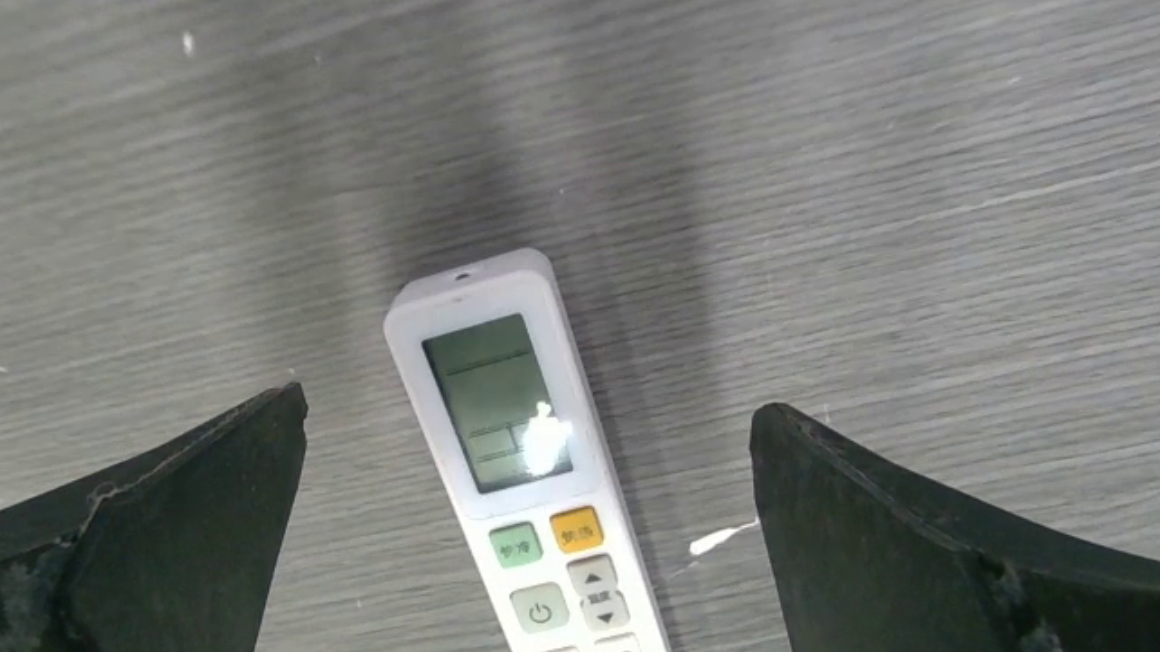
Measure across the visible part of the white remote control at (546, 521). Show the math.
True size ≈ 3.6 cm
Endpoints: (470, 546), (622, 498)
Apparent size = √((622 − 470)² + (546 − 498)²) = 159 px
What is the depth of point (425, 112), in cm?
16.3
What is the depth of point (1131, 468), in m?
0.19
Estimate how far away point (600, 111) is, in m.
0.16
